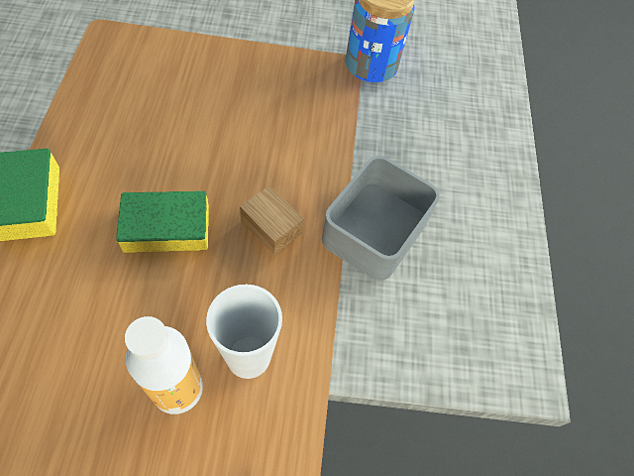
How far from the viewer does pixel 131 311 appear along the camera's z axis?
1.910 ft

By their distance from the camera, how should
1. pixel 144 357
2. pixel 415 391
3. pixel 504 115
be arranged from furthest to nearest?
pixel 504 115, pixel 415 391, pixel 144 357

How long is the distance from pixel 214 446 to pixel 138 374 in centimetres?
13.9

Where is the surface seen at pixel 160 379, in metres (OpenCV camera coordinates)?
(-0.124, 0.112, 0.433)

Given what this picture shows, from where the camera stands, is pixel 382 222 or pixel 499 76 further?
pixel 499 76

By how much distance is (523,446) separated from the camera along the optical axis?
127.3 cm

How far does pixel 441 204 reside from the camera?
0.682 meters

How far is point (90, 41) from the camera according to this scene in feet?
2.522

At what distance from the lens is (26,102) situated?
2.322 ft

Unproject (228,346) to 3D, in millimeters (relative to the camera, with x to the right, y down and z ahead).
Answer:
(-90, 111, 554)

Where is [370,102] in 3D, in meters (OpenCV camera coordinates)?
(0.075, -0.188, 0.755)

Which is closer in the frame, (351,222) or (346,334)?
(346,334)

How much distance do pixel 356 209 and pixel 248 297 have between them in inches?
8.55

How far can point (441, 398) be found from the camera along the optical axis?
1.852ft

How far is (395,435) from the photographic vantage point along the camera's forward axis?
126.3 centimetres

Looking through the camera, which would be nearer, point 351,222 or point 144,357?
point 144,357

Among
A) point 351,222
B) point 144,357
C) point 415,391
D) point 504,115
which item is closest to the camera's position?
point 144,357

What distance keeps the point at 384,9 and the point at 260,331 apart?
0.415 metres

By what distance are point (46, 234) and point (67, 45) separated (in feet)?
1.015

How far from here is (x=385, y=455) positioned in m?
1.240

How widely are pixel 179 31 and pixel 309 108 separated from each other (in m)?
0.233

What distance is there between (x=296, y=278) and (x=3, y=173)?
34.9 centimetres

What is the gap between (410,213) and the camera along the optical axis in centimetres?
66.7
